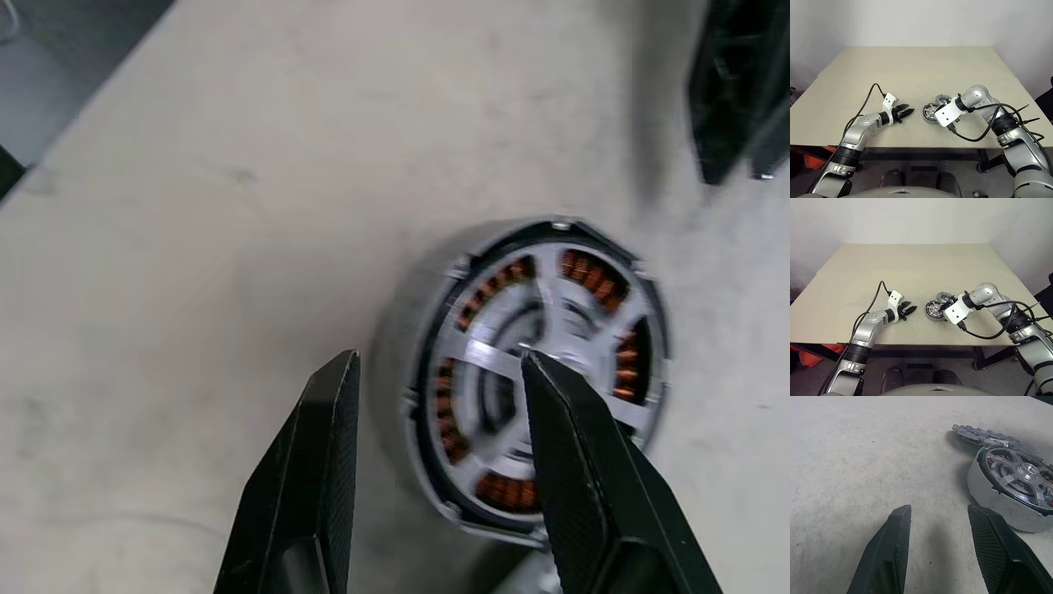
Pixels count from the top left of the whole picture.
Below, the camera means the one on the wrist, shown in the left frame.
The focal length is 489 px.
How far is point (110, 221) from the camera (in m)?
0.110
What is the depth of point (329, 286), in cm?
13.2
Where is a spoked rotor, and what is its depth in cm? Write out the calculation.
Pixel: (495, 359)
Opposite edges: (412, 470), (635, 259)
Apparent size = √((635 - 412)² + (470 - 259)²) = 307 px
Actual size ≈ 8.4 cm
Distance = focal length × actual size / apparent size = 489 × 8.4 / 307 = 13.4 cm
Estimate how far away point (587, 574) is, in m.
0.067
